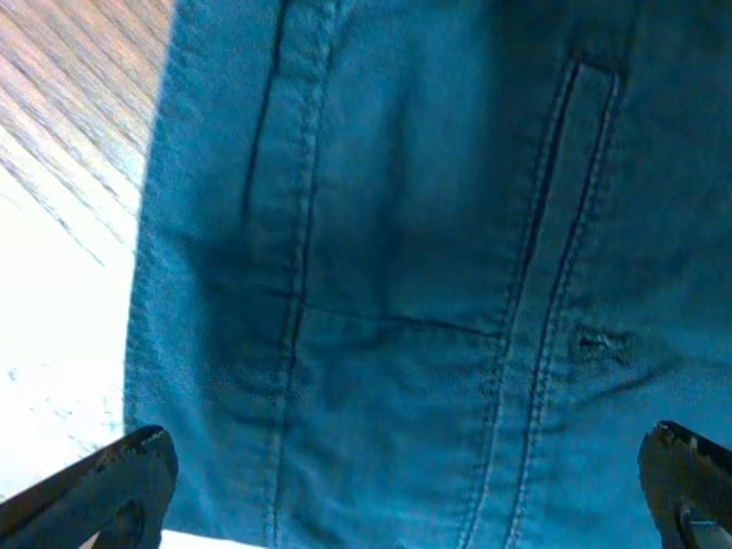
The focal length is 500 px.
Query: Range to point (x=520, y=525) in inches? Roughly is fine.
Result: The estimated depth of point (x=520, y=525) from the camera is 7 inches.
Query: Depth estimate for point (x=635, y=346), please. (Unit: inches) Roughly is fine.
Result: Point (x=635, y=346) is at a depth of 6 inches.
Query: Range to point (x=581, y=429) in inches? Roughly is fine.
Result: Relative to the camera, point (x=581, y=429) sits at a depth of 6 inches.
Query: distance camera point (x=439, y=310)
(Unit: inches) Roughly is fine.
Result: Point (x=439, y=310) sits 6 inches from the camera.
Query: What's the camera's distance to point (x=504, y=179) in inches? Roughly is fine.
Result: The depth of point (x=504, y=179) is 6 inches.
